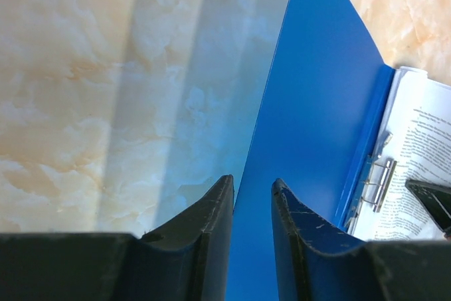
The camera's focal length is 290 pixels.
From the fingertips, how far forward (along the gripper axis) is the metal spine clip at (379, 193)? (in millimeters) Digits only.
107
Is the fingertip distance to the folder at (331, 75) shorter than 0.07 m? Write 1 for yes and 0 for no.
0
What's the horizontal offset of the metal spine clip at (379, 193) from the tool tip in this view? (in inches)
right: 6.3
